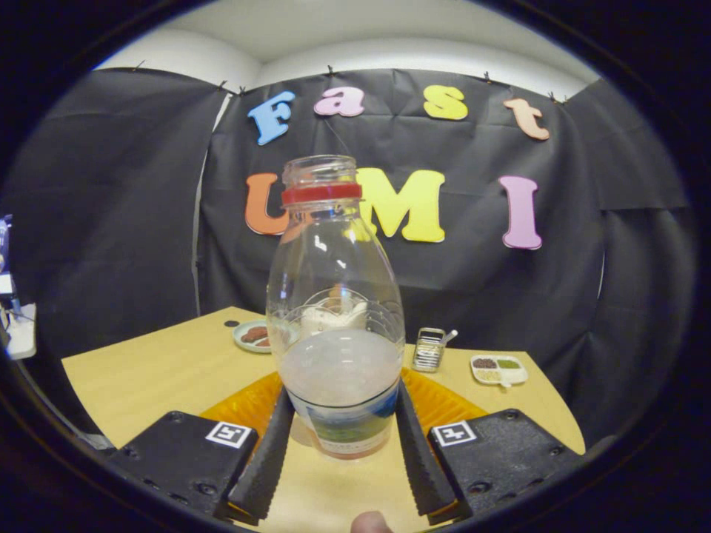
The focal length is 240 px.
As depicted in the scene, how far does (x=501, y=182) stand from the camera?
0.684 meters

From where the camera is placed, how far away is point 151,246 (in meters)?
0.799

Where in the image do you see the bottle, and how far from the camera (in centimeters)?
(335, 325), 8.6 centimeters

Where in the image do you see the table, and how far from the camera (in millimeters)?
(158, 370), 387 millimeters

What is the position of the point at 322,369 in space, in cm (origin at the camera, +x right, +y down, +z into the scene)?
(-1.3, 4.6, 8.8)

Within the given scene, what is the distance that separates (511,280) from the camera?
68.1cm

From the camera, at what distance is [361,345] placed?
0.089 meters

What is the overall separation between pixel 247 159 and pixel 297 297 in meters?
1.231

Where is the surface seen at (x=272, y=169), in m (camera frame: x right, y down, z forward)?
(-0.365, -0.501, 0.964)

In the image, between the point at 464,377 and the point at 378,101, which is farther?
the point at 378,101

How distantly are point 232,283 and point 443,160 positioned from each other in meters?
1.054

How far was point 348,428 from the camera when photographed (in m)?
0.095

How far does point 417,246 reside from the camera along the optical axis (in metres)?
0.771

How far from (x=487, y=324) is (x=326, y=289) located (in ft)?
2.606

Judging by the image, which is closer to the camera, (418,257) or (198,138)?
(418,257)

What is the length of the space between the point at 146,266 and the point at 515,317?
148.0 cm

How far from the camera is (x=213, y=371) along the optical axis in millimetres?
443

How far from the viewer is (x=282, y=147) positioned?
0.959 m

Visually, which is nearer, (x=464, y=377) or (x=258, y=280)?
(x=464, y=377)
